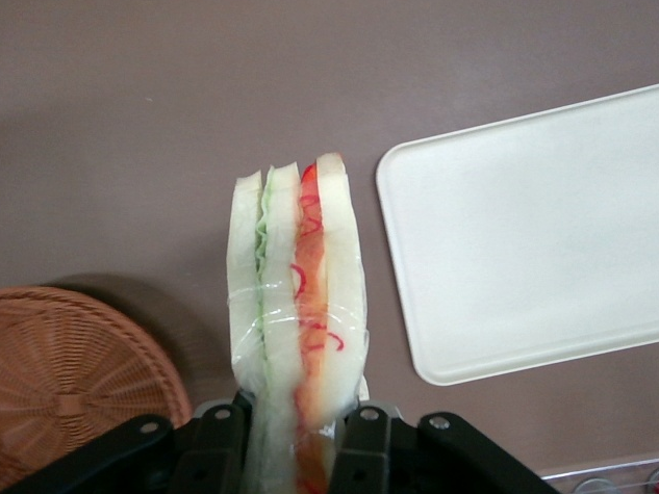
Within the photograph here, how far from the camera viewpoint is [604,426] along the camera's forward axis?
18.01 inches

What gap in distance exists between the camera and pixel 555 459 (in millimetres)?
466

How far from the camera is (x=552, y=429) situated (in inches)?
18.08

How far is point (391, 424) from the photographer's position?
11.8cm

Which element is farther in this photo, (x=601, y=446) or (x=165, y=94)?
(x=601, y=446)

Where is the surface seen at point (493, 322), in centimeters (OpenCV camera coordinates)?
(18.0, 8.3, 43.7)

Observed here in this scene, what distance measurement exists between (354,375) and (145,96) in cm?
39.2

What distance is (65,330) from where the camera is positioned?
0.43 m

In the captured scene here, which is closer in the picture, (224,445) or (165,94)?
(224,445)

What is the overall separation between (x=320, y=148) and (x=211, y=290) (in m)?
0.19

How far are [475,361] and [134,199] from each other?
40.7cm

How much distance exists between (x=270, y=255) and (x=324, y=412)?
5.7cm

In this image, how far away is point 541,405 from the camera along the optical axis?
45.5 cm

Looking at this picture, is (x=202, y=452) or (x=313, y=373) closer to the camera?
(x=202, y=452)

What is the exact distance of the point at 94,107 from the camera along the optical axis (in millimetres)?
410

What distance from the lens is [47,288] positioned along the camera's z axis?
1.265 feet

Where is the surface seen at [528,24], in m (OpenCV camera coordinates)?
(0.192, -0.215, 0.388)
